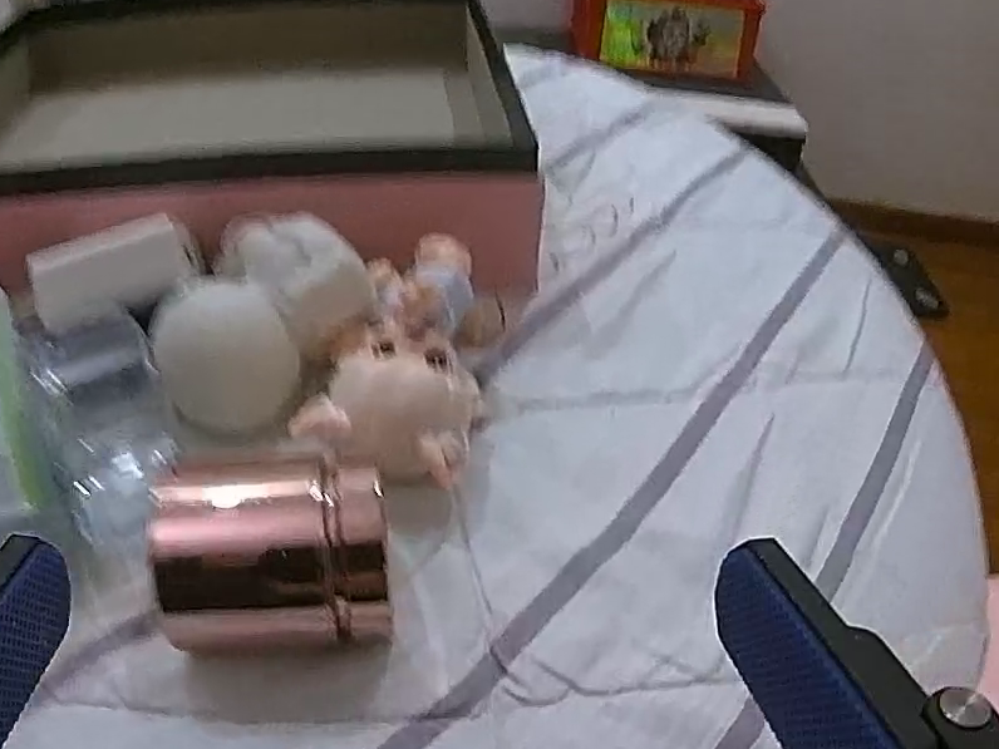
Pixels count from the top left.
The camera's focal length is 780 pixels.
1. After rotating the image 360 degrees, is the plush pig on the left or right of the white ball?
Right
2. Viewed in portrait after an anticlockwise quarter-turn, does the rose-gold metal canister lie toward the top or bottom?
Bottom
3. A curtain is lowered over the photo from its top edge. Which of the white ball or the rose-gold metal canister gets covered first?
The white ball
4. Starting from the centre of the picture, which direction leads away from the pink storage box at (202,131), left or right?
Right
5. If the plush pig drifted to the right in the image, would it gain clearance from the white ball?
Yes
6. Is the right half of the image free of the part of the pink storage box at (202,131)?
Yes
